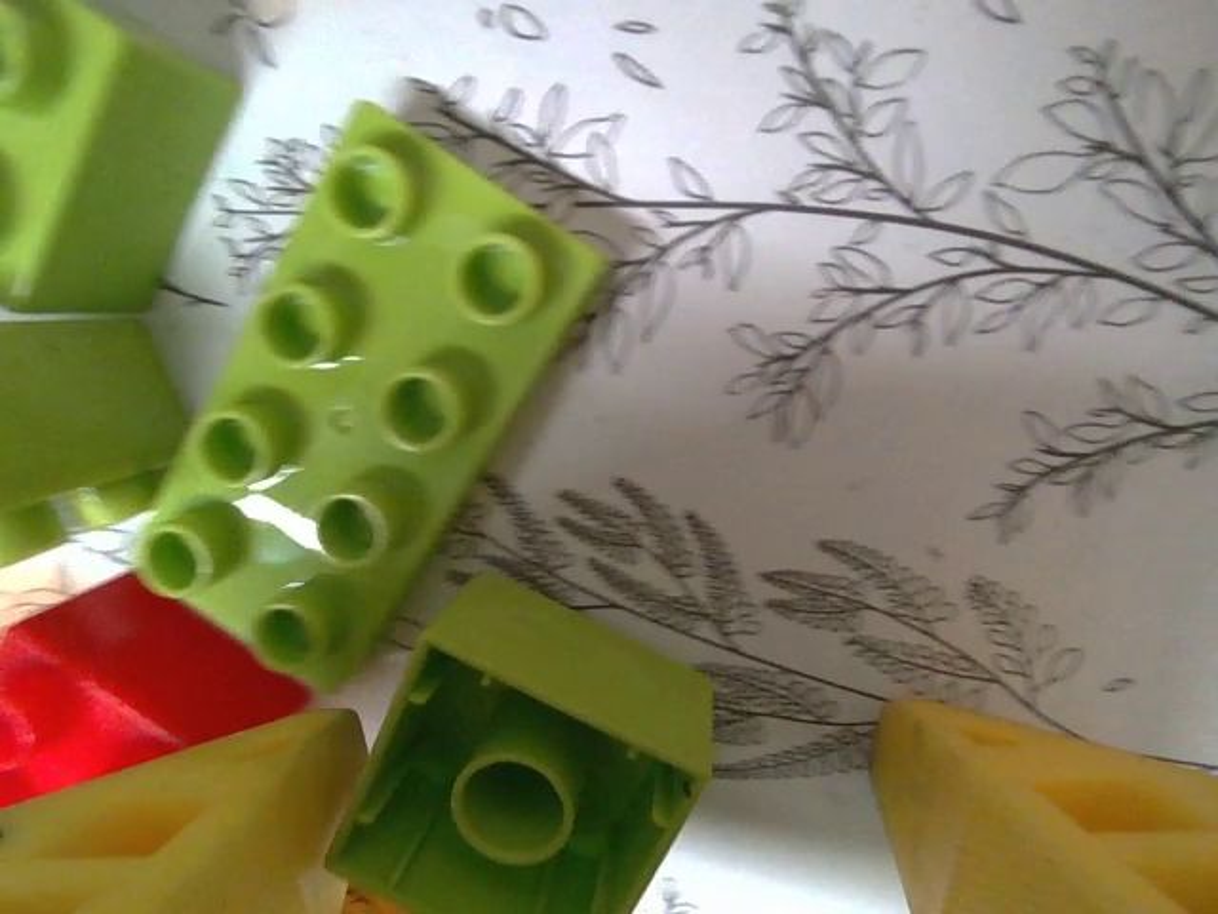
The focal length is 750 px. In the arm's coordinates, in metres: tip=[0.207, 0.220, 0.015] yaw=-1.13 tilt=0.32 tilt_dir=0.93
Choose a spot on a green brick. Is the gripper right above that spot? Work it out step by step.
Green brick: pixel (514, 791)
Where the gripper would land: (624, 739)
Gap right in the picture ~ -0.012 m
Gap up in the picture ~ -0.002 m
Picture right, in the arm's axes = (cos(yaw), sin(yaw)) = (cos(-1.13), sin(-1.13)) = (0.427, -0.904)
Picture up, in the arm's axes = (-sin(yaw), cos(yaw)) = (0.904, 0.427)
Move = gap right * picture right + gap up * picture up = -0.012 * (0.427, -0.904) + (-0.002) * (0.904, 0.427) = (-0.007, 0.010) m
Target = tip + move = (0.207, 0.220) + (-0.007, 0.010) = (0.200, 0.230) m
Length of the move = sqrt((-0.007)**2 + 0.010**2) = 0.012 m
Lined up (within 0.02 m)? 0.012 < 0.02, so yes
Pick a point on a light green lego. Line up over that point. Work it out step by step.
Light green lego: pixel (421, 296)
Where the gripper would land: (624, 739)
Gap right in the picture ~ -0.020 m
Gap up in the picture ~ 0.055 m
Picture right, in the arm's axes = (cos(yaw), sin(yaw)) = (cos(-1.13), sin(-1.13)) = (0.427, -0.904)
Picture up, in the arm's axes = (-sin(yaw), cos(yaw)) = (0.904, 0.427)
Move = gap right * picture right + gap up * picture up = -0.020 * (0.427, -0.904) + 0.055 * (0.904, 0.427) = (0.041, 0.042) m
Target = tip + move = (0.207, 0.220) + (0.041, 0.042) = (0.248, 0.262) m
Length of the move = sqrt(0.041**2 + 0.042**2) = 0.059 m
Already lined up (within 0.02 m)? 0.059 >= 0.02, so no
